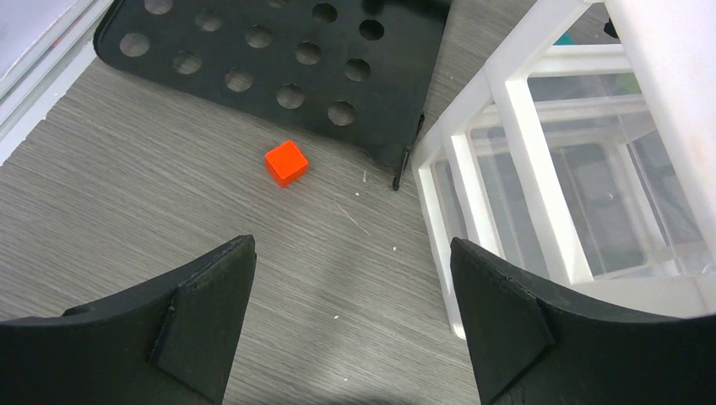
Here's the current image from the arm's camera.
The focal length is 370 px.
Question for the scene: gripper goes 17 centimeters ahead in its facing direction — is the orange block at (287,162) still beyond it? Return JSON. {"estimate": false}
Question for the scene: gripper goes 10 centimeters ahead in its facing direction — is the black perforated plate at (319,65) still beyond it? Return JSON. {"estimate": true}
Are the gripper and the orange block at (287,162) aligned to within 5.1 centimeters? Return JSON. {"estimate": false}
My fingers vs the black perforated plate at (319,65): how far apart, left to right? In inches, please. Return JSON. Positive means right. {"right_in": -1.3}
